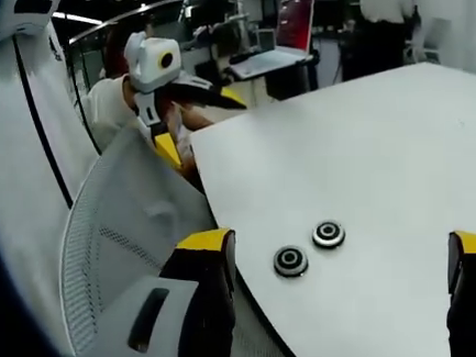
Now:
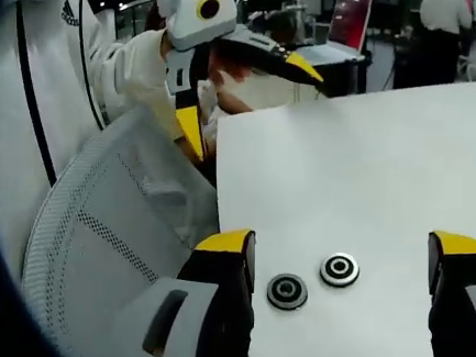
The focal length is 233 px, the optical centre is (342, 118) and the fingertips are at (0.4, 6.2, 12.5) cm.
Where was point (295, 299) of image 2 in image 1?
[297, 265]
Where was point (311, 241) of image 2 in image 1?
[299, 216]
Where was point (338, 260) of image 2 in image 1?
[326, 226]
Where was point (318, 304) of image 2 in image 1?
[316, 269]
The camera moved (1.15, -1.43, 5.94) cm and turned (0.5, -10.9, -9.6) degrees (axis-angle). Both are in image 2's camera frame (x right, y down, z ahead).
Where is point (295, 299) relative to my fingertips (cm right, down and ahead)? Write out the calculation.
Same point in image 1: (297, 265)
Lens distortion: too large to triangulate
Depth: about 17.5 cm
Right of the camera: about -4.7 cm
Down from the camera: about 17.9 cm
Offset = (right, down, depth) - fingertips = (-4.7, 17.9, 17.5) - (0.4, 6.2, 12.5) = (-5.1, 11.7, 5.0) cm
Would closing now pinch that exact spot? no
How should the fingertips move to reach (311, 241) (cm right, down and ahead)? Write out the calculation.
Same point in image 1: (299, 216)
Lens distortion: too large to triangulate
Depth: about 26.5 cm
Right of the camera: about -4.0 cm
Down from the camera: about 15.6 cm
Offset = (right, down, depth) - fingertips = (-4.0, 15.6, 26.5) - (0.4, 6.2, 12.5) = (-4.4, 9.4, 14.0) cm
Would closing now pinch that exact spot? no
